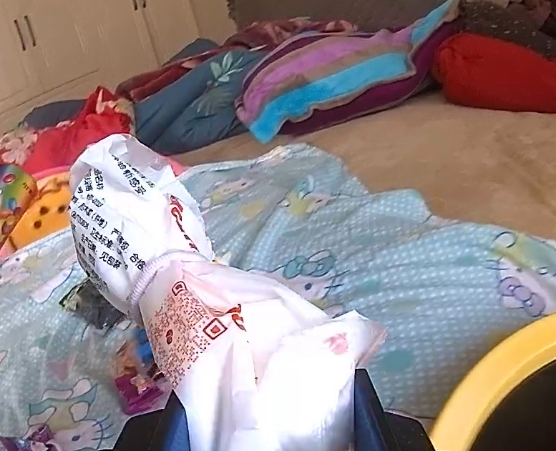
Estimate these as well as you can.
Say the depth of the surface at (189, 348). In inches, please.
4.1 in, roughly.
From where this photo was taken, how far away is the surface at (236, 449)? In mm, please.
Close to 95 mm.
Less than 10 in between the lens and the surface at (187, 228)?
yes
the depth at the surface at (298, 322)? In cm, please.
11.2 cm, roughly.
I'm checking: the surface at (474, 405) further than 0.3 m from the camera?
no
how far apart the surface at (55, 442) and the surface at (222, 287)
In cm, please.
roughly 23.7 cm
